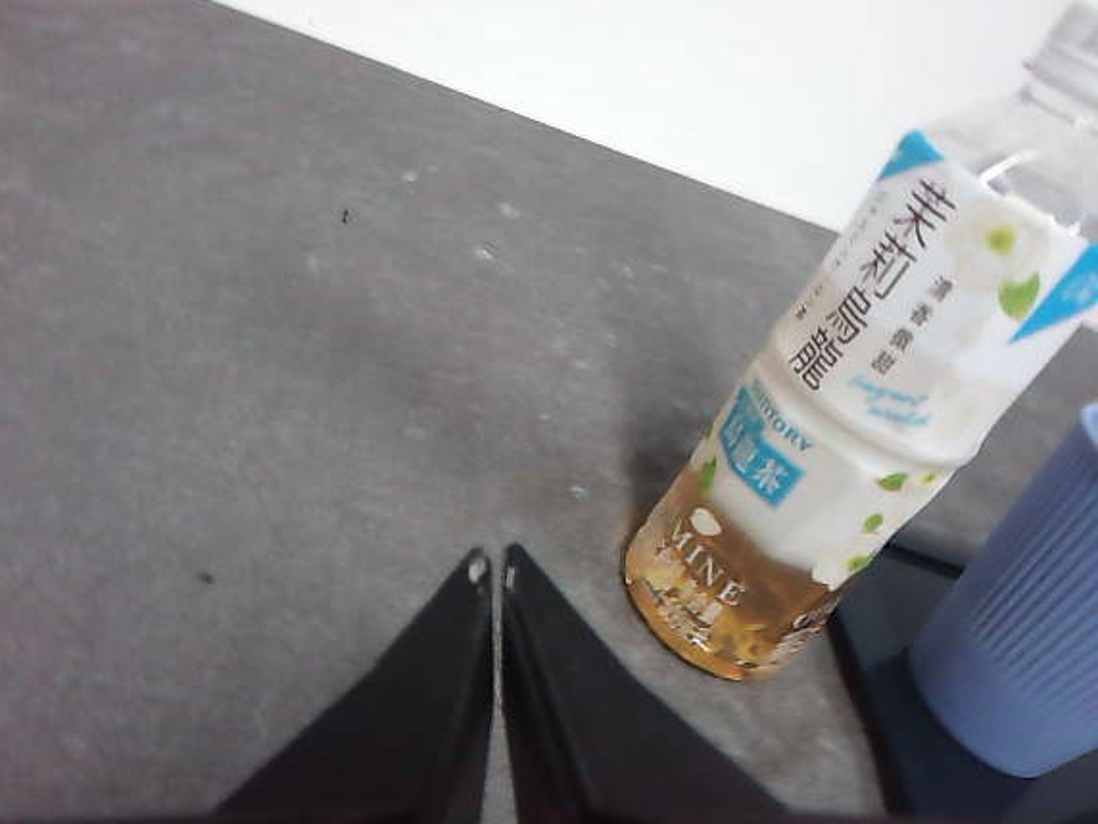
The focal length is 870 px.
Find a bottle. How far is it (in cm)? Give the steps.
Location: (958, 277)
Edges: (816, 271), (996, 417)
Size in the image = sqrt((996 - 816)^2 + (417 - 271)^2) = 232 px
True size: about 5.8 cm
Depth = focal length * true size / size in the image = 870 * 5.8 / 232 = 21.8 cm
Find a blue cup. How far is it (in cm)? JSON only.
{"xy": [1006, 652], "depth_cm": 28.0}
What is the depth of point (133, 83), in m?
0.475
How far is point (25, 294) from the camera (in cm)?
30.6
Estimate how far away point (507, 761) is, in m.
0.231
